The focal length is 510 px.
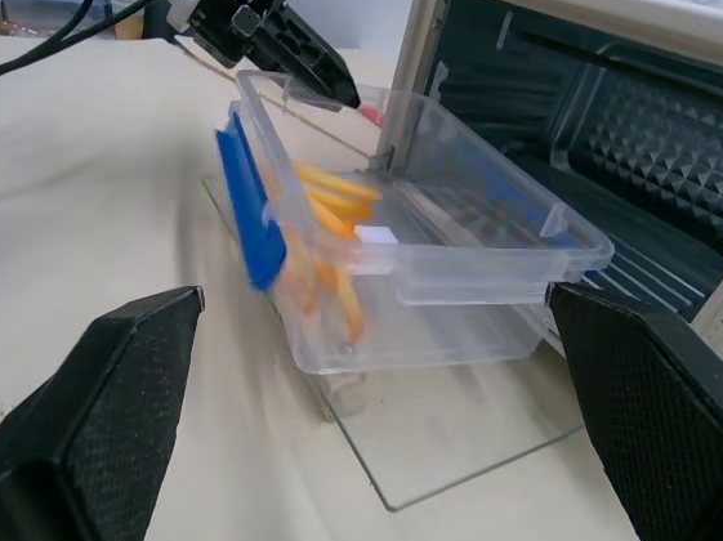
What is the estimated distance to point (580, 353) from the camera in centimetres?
9.1

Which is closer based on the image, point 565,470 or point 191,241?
point 565,470

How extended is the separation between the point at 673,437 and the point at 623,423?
1.1 centimetres

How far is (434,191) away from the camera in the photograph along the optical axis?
0.353 metres

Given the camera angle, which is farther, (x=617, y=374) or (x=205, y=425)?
(x=205, y=425)

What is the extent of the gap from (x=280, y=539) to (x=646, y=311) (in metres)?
0.156

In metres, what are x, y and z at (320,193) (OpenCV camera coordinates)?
(-0.023, -0.042, 0.281)

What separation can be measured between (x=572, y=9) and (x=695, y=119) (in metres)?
0.200

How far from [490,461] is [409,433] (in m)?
0.037

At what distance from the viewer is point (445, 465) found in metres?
0.221

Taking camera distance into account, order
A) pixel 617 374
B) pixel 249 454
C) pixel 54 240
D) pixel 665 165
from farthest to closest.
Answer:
pixel 665 165 > pixel 54 240 > pixel 249 454 > pixel 617 374

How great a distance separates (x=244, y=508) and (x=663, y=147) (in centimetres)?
40.8

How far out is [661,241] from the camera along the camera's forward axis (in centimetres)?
38.6

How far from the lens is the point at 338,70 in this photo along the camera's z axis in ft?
0.964

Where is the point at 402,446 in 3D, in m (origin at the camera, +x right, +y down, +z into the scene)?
(0.018, 0.077, 0.225)

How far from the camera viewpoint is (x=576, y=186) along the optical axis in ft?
1.495

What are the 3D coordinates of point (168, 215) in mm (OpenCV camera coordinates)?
(-130, -37, 341)

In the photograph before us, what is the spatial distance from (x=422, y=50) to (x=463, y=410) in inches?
9.29

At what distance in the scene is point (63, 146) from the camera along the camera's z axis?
1.302 feet

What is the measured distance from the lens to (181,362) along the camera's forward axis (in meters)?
0.089

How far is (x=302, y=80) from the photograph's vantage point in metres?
0.289

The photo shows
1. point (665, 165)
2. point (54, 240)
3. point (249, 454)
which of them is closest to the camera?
point (249, 454)
